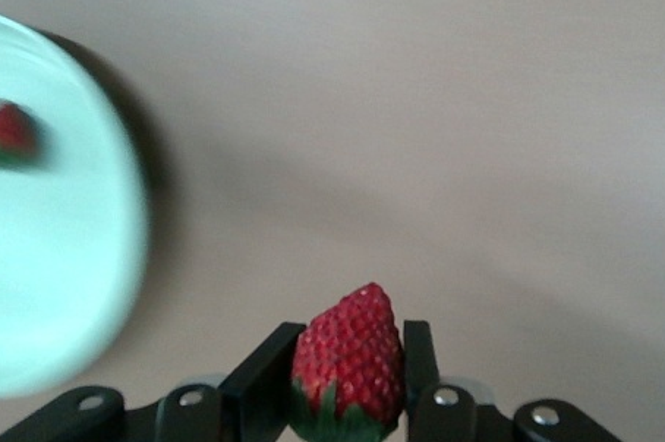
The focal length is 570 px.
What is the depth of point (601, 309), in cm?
26.4
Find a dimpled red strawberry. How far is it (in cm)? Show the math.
Location: (349, 353)
Opposite edges: (292, 368), (403, 368)
Size in pixels = 403 − 292 = 111 px
Physical size ≈ 2.7 cm
Depth = focal length × physical size / size in pixels = 570 × 2.7 / 111 = 13.9 cm
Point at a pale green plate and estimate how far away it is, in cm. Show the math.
Location: (31, 255)
Opposite edges: (30, 30), (30, 391)
Size in pixels = 391 − 30 = 361 px
Physical size ≈ 18.2 cm
Depth = focal length × physical size / size in pixels = 570 × 18.2 / 361 = 28.7 cm
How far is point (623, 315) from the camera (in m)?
0.263
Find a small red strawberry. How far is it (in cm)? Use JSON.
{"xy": [2, 138], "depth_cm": 27.6}
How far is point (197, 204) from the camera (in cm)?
28.7
